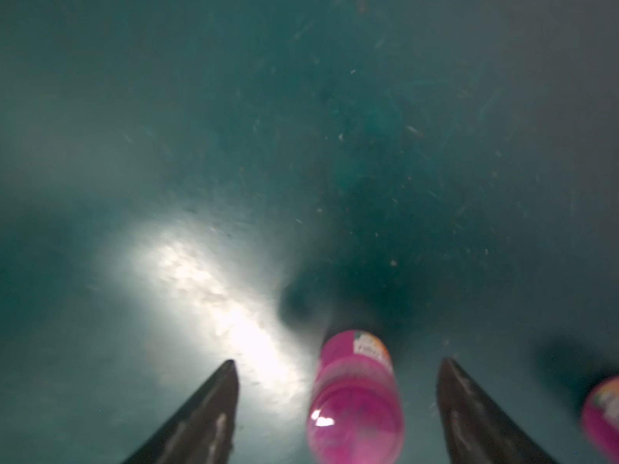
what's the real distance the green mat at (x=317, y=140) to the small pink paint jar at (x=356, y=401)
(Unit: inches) 3.6 in
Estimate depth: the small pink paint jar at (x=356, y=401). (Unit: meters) 0.082 m
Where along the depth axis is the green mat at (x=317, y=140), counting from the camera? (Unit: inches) 4.4 in
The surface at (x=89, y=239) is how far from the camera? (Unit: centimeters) 13.2 cm
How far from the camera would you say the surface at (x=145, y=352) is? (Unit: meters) 0.134 m
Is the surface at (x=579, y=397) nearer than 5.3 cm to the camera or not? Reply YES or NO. NO
